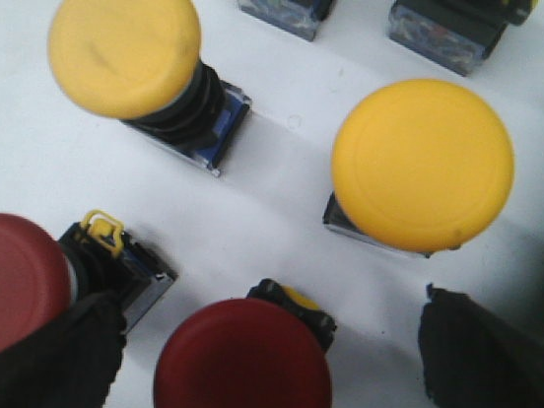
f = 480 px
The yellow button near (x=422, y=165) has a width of 4 cm.
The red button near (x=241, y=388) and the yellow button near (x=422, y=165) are 6 cm apart.
